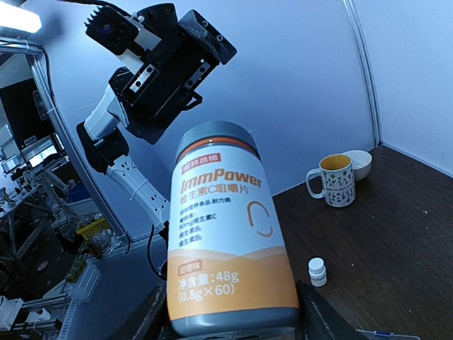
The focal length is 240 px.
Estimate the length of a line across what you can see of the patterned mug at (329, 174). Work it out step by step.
Physical size ≈ 13.4 cm
Edges: (328, 155), (332, 206)
Size in pixels = √((332 - 328)² + (206 - 155)²) = 51 px
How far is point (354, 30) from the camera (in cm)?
66.4
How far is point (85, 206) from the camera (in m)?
0.866
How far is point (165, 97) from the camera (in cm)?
25.1
